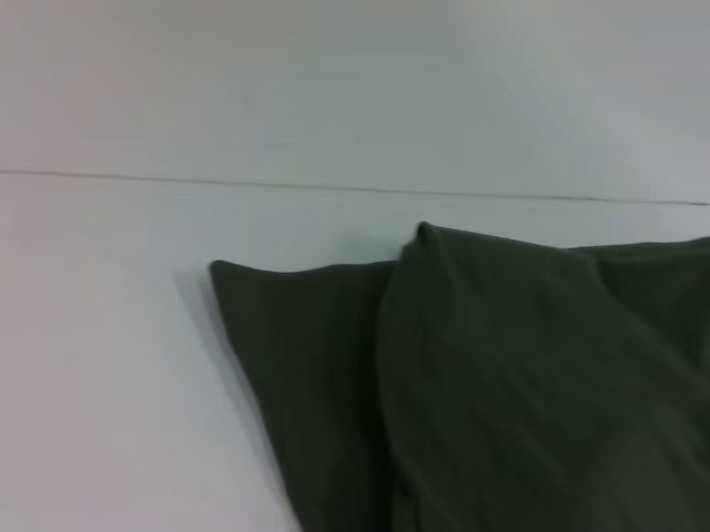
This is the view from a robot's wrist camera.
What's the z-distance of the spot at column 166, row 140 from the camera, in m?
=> Roughly 0.366 m.
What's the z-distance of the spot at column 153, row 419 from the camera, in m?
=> Roughly 0.248 m.
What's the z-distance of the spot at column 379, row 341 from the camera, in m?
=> Roughly 0.304 m.
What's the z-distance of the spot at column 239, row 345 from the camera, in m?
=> Roughly 0.281 m.
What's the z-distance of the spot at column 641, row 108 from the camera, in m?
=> Roughly 0.617 m.
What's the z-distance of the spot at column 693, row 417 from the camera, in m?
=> Roughly 0.334 m.
